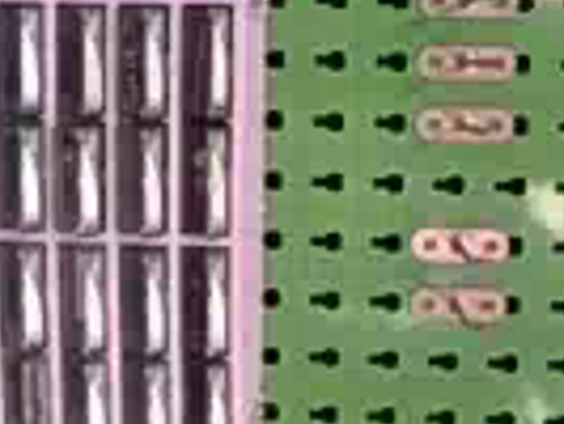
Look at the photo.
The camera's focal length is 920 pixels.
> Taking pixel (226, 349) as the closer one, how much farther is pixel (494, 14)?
That's about 4.0 in.
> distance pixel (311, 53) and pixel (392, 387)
Best guess: 11.4 in.
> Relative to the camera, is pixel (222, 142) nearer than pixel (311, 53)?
yes
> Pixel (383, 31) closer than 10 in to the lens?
no
